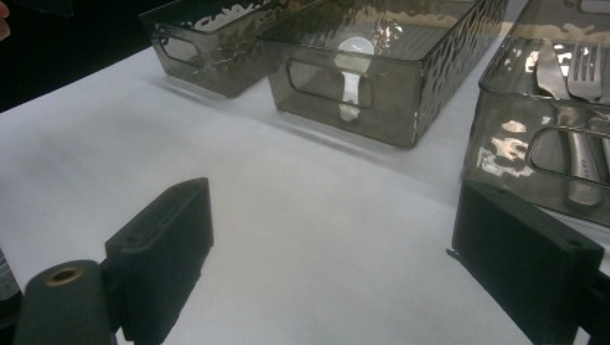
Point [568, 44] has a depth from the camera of 340 mm.
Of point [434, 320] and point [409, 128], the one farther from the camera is point [409, 128].
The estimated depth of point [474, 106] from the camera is 289 mm.
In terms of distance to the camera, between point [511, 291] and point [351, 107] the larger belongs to point [351, 107].
